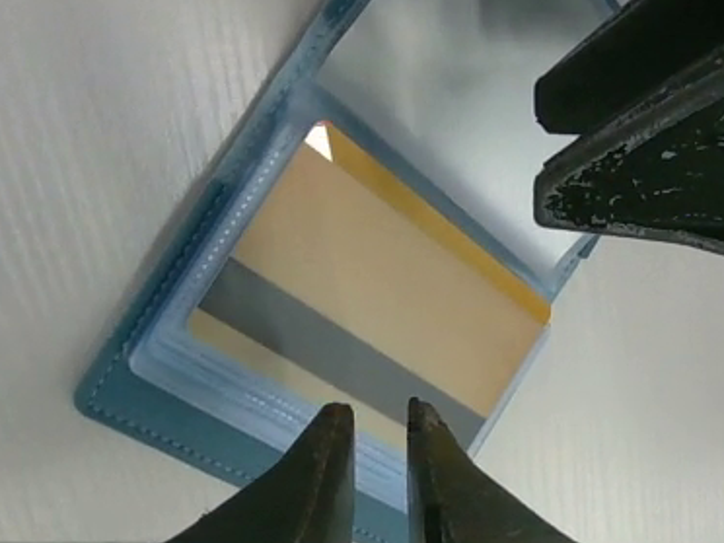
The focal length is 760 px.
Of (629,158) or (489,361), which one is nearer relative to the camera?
(629,158)

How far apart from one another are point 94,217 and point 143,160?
0.050 ft

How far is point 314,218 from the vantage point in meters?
0.173

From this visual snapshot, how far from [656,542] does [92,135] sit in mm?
234

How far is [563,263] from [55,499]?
144 mm

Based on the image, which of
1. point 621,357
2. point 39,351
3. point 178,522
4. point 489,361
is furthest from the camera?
point 621,357

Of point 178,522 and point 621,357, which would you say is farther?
point 621,357

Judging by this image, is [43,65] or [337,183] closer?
[43,65]

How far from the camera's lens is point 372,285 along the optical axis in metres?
0.182

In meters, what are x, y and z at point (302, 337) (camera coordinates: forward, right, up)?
(0.176, -0.014, -0.015)

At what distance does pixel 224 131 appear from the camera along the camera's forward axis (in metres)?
0.167

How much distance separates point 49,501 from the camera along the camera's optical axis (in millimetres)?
163

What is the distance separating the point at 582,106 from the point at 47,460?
0.137 m

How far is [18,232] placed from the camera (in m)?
0.151

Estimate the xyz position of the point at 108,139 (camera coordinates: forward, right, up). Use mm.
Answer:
(157, -51, 27)

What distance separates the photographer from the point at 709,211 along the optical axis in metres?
0.137

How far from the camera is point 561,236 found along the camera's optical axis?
211mm

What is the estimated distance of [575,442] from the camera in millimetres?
238

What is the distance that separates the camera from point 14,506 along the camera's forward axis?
0.524 feet

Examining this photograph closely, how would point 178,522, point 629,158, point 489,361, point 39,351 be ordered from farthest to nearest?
point 489,361 > point 178,522 > point 39,351 > point 629,158

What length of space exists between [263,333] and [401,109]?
61 millimetres

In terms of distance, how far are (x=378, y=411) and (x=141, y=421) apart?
0.189 ft

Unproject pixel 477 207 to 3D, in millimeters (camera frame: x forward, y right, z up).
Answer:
(194, 29, 16)
